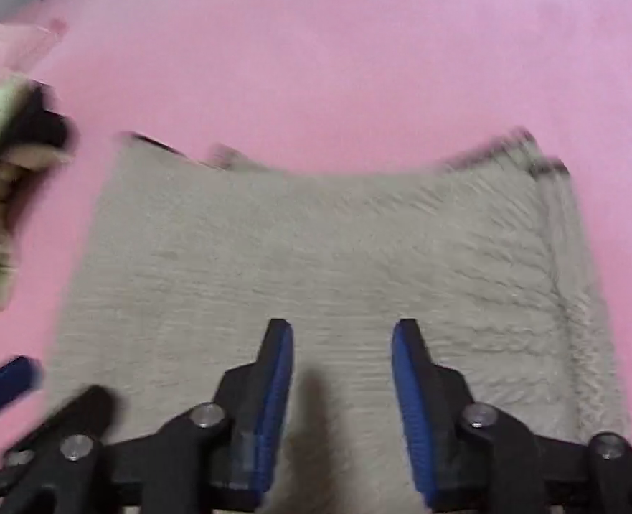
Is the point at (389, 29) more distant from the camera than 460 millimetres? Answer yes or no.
No.
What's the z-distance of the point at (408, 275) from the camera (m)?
0.182 metres.
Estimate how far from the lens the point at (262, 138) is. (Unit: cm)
30.3 centimetres.
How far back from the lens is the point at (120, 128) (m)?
0.395 metres.
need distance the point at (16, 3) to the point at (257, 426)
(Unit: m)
2.446 metres.
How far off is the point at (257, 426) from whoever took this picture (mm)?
79 millimetres.
